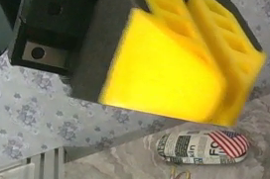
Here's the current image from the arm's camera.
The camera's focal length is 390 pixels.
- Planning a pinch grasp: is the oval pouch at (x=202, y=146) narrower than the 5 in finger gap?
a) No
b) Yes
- b)
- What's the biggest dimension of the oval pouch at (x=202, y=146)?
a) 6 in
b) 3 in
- a)
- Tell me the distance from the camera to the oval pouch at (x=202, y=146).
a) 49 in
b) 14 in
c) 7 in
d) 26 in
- d)
